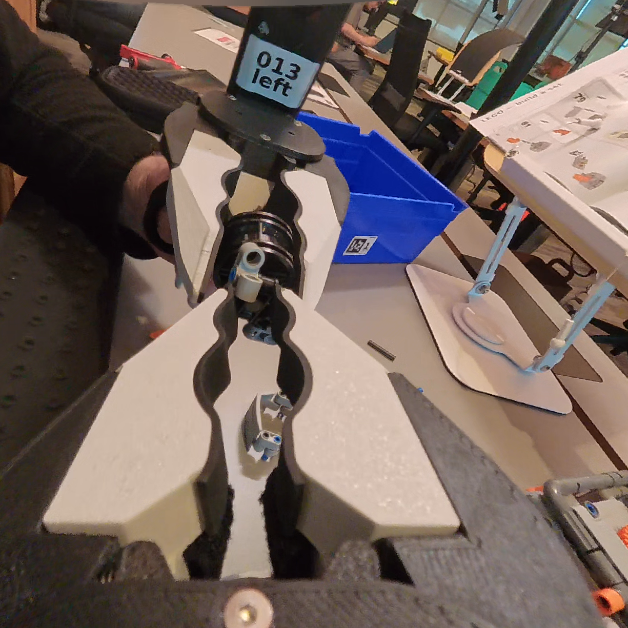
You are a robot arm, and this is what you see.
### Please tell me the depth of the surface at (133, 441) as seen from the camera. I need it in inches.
That's 2.8 in.

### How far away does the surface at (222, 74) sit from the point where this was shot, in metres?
It's about 1.030 m away.

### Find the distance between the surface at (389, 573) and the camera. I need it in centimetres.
About 6.2 cm.

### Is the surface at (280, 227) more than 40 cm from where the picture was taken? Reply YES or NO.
NO

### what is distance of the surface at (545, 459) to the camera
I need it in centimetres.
The surface at (545, 459) sits about 42.8 cm away.

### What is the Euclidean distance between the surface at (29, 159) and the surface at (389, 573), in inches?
They're about 15.7 in apart.

